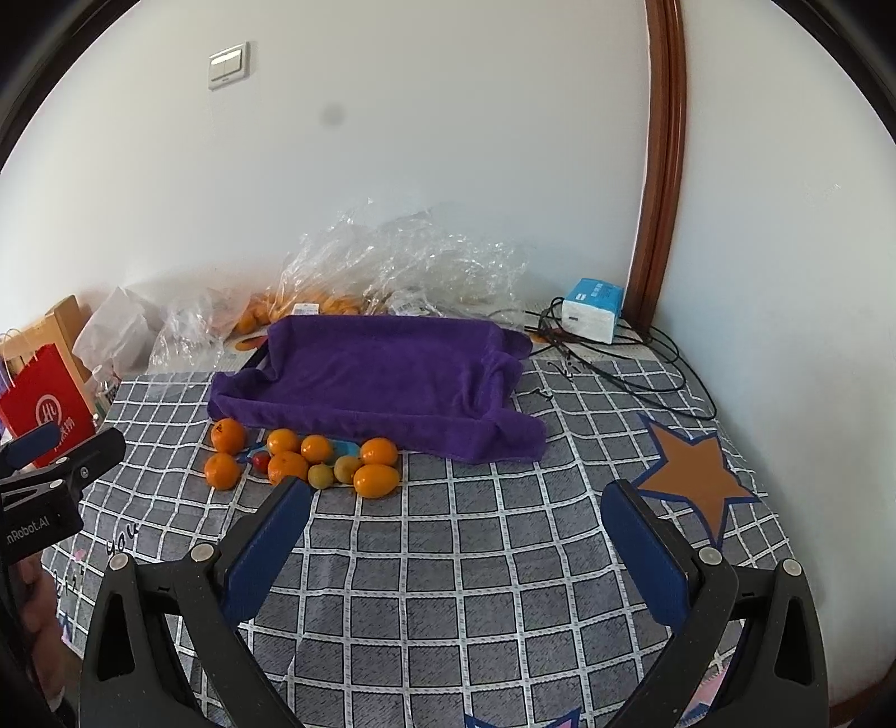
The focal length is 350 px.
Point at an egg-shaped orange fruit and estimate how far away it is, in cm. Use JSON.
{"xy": [378, 451], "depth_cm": 31.3}
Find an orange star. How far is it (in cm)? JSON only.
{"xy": [692, 471], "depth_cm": 30.8}
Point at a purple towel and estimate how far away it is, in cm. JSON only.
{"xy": [430, 385], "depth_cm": 41.8}
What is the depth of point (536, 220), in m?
0.571
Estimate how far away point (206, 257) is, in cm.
54.2
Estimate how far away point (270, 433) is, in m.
0.351
